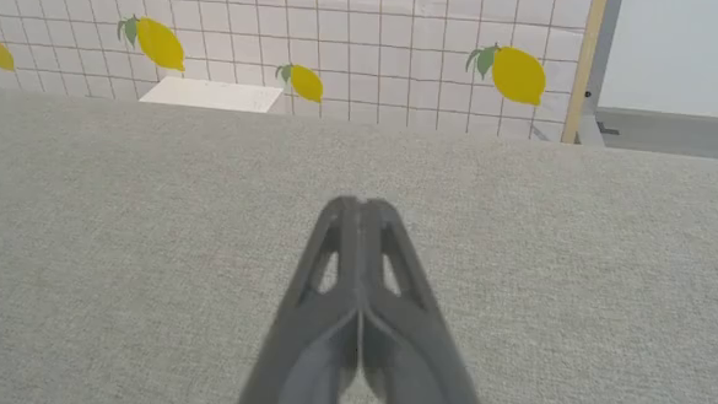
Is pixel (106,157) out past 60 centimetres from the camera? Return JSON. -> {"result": false}
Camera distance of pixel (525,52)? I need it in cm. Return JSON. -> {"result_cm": 88}
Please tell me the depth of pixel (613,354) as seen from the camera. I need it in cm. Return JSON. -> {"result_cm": 27}
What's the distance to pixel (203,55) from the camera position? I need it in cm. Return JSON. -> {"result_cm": 100}
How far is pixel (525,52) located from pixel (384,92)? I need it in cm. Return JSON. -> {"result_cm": 22}
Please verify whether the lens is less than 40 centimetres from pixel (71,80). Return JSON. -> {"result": false}
